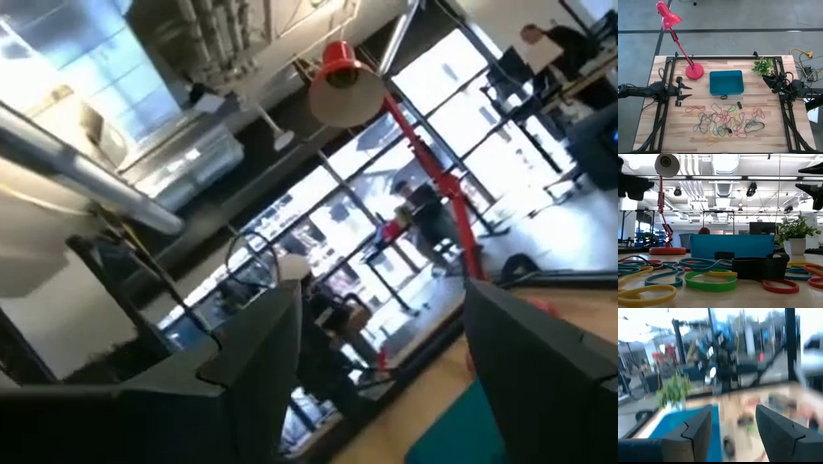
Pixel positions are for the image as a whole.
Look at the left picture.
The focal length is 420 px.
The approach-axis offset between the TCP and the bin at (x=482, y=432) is 24.1 cm.
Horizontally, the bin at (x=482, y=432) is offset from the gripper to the right.
